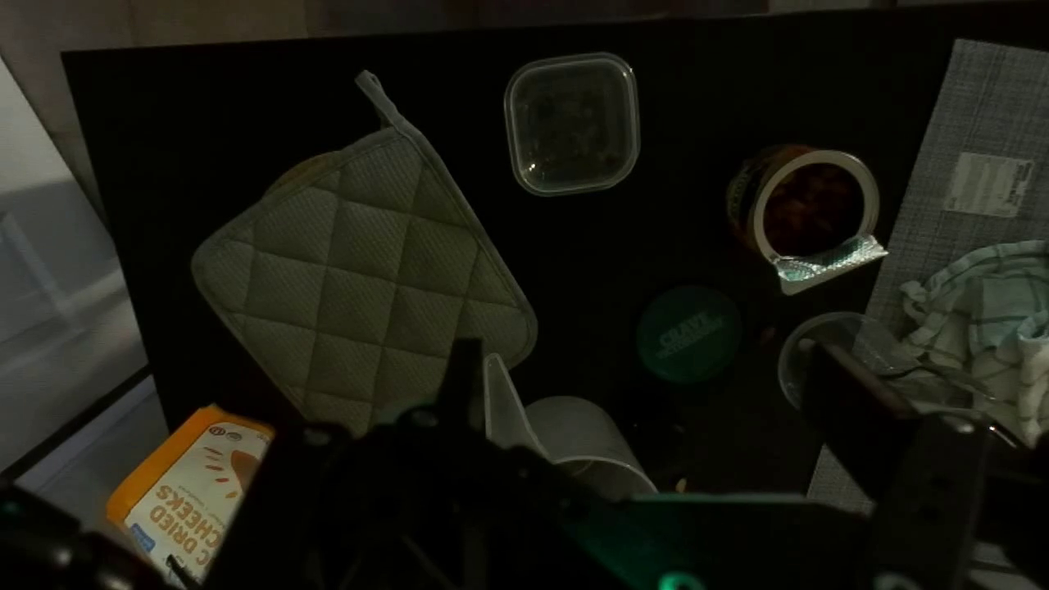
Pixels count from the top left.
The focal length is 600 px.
(1) Relative position in the image: is the white label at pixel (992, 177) right or left of the green lid?
Solution: right
(2) Down or up in the picture: which way must the white label go to end up at the green lid?
Solution: down
(3) Given a maximum jaw aperture of 3 cm, is the green lid too wide to be grasped between the jaws?
Solution: Yes
